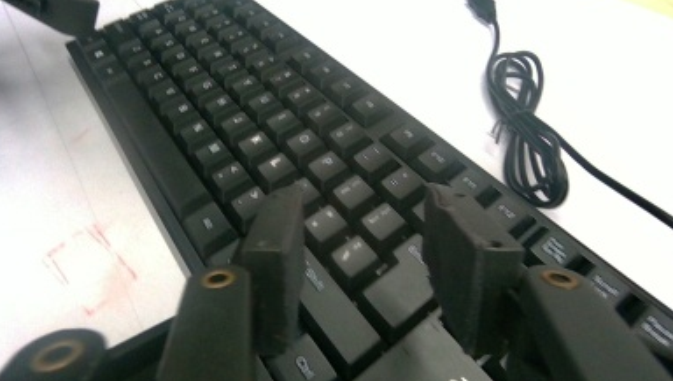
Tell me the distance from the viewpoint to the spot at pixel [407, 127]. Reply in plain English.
The z-distance from the camera to the spot at pixel [407, 127] is 18.6 cm.

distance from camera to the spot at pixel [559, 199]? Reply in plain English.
The spot at pixel [559, 199] is at a depth of 16.5 cm.

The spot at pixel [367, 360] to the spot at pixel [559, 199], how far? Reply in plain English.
The distance from the spot at pixel [367, 360] to the spot at pixel [559, 199] is 10.8 cm.

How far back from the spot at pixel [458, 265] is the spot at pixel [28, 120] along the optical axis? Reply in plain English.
The range offset of the spot at pixel [28, 120] beyond the spot at pixel [458, 265] is 15.3 cm.

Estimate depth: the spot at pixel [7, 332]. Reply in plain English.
Measured from the camera, the spot at pixel [7, 332] is 15.3 cm away.

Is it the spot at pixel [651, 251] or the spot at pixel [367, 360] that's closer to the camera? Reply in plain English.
Of the two, the spot at pixel [651, 251] and the spot at pixel [367, 360], the one nearest the camera is the spot at pixel [367, 360].

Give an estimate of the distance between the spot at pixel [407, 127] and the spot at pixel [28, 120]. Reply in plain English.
A string stretched from the spot at pixel [407, 127] to the spot at pixel [28, 120] would measure 23.0 cm.

